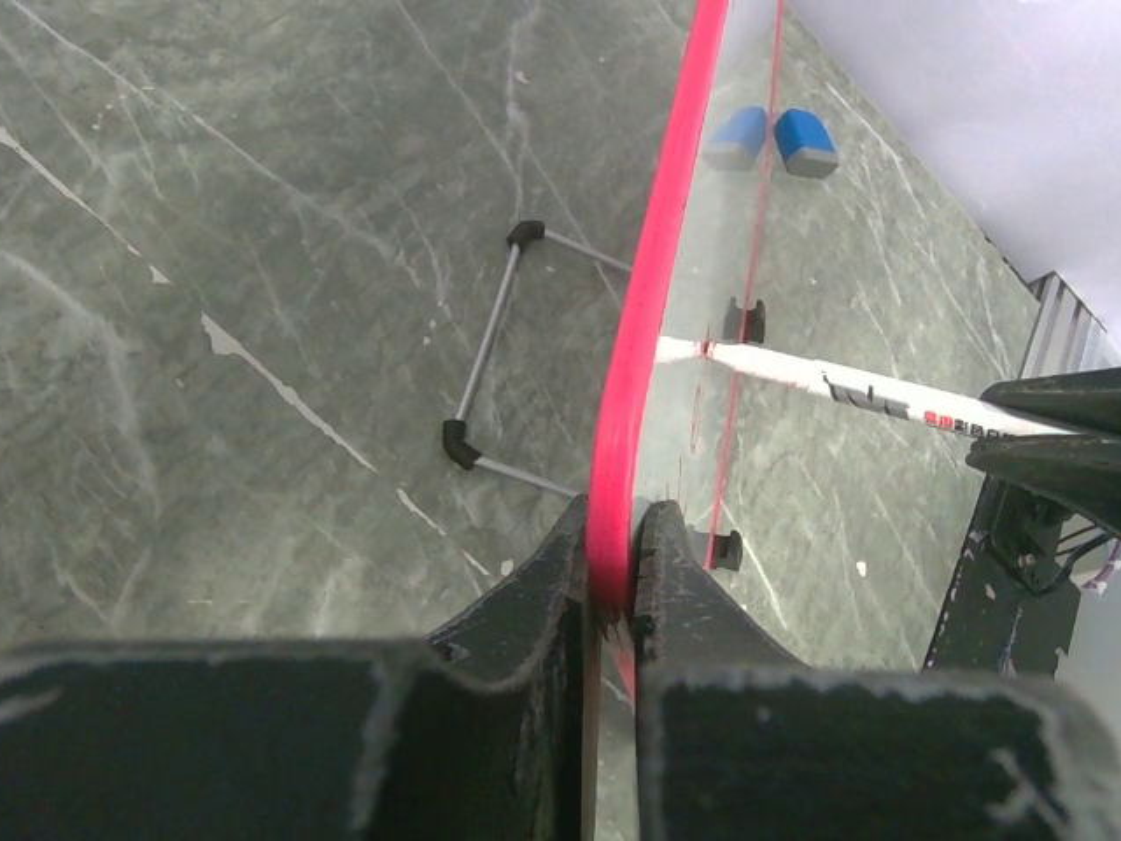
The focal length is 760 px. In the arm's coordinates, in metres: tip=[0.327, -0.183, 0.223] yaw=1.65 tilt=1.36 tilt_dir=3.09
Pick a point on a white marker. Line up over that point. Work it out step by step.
White marker: at (874, 393)
Going straight down, the gripper lands at: (373, 652)
Error right in the picture ≈ 0.075 m
Error up in the picture ≈ 0.047 m
Picture right, in the arm's axes = (cos(yaw), sin(yaw)) = (cos(1.65), sin(1.65)) = (-0.079, 0.997)
Picture up, in the arm's axes = (-sin(yaw), cos(yaw)) = (-0.997, -0.079)
Move = error right · picture right + error up · picture up = 0.075 · (-0.079, 0.997) + 0.047 · (-0.997, -0.079) = (-0.053, 0.071) m
Target = tip + move = (0.327, -0.183) + (-0.053, 0.071) = (0.274, -0.112) m
Length of the move = √((-0.053)² + 0.071²) = 0.089 m
Lined up to begin with (within 0.02 m)? 0.089 ≥ 0.02, so no
